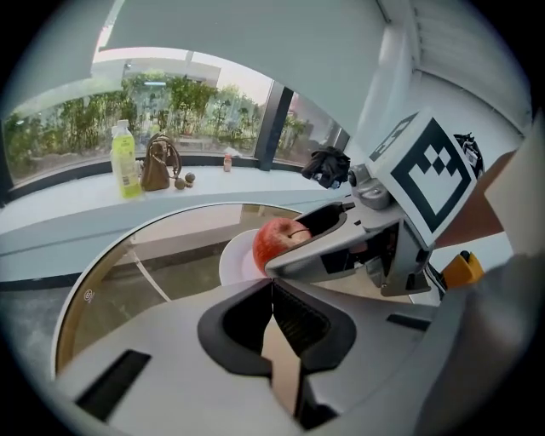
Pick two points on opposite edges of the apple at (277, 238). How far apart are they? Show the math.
Real span ≈ 7.1 cm
Edges: (254, 257), (298, 222)
Apparent span = √((298 − 254)² + (257 − 222)²) = 56 px
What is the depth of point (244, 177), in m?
0.684
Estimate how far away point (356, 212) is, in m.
0.113
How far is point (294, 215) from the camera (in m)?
0.367
